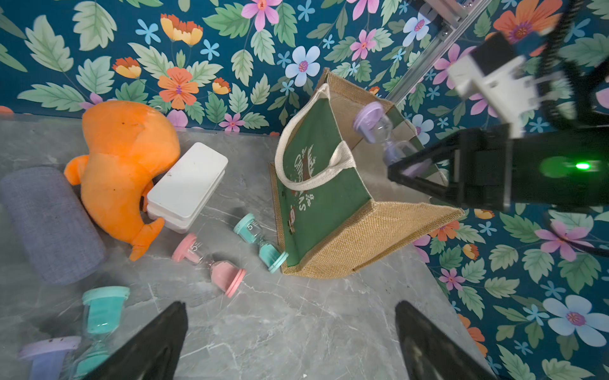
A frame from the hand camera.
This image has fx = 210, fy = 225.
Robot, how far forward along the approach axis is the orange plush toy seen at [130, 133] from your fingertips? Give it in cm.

23.8

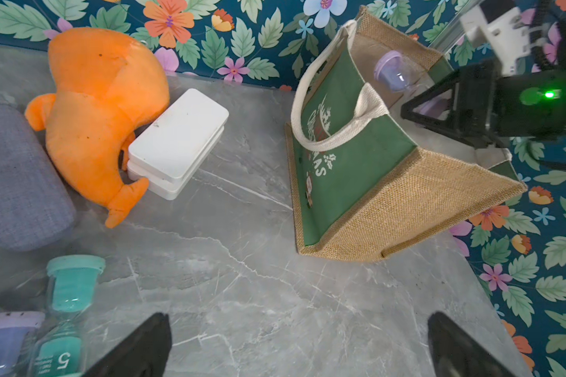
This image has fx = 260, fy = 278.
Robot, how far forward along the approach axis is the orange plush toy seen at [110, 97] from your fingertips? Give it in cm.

23.8

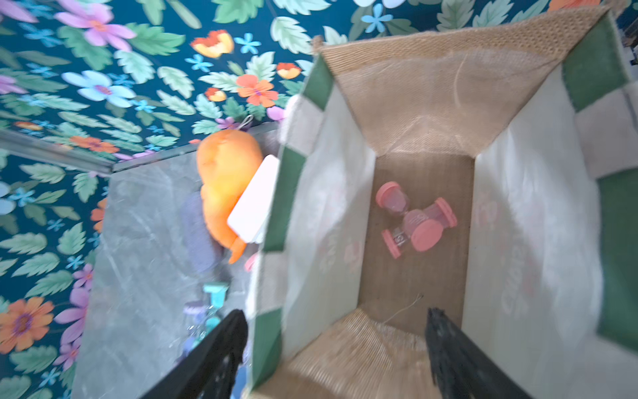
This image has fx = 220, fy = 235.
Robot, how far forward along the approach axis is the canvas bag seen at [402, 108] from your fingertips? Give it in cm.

19.8

